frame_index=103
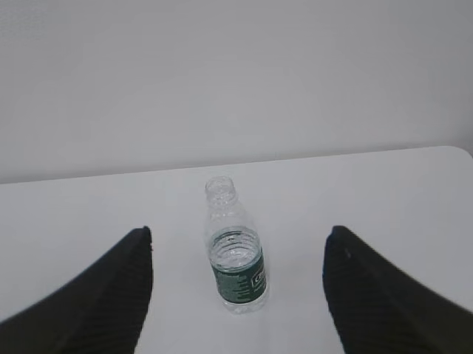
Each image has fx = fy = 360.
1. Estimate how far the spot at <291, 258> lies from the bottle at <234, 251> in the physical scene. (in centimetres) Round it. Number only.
14
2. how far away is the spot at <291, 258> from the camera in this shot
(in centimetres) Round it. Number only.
48
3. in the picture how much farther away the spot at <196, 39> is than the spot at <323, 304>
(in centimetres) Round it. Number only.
13
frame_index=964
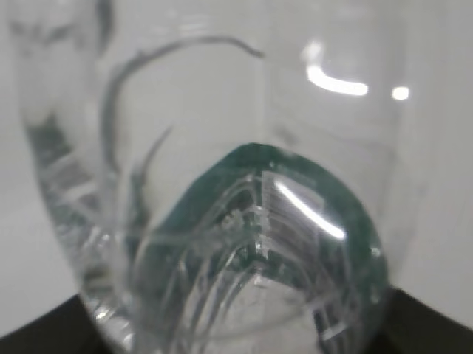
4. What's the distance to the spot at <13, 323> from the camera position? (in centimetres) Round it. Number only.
27
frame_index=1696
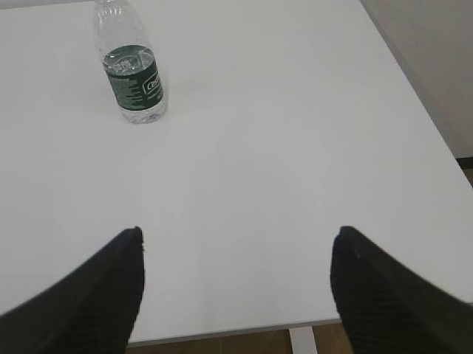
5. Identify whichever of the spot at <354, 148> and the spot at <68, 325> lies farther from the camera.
spot at <354, 148>
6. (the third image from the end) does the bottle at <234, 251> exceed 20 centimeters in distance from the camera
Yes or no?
yes
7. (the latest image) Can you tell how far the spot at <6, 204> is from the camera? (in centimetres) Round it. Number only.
39
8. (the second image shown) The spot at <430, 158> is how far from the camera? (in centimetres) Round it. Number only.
30
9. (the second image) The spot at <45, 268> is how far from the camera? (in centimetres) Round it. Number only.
30
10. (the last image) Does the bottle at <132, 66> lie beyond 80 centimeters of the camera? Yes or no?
no
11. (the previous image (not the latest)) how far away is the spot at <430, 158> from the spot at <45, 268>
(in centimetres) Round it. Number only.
33
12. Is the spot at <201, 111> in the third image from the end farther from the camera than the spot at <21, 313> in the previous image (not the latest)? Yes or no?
yes
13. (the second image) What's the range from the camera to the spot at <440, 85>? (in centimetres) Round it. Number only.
32
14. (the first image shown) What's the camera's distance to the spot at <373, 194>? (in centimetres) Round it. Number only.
55
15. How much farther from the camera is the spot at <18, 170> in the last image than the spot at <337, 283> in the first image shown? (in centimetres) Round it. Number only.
32
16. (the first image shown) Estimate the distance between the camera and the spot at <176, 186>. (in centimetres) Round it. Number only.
64
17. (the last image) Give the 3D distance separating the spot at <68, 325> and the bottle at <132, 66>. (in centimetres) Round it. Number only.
37
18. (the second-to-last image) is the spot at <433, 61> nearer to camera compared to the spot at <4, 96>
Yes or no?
no
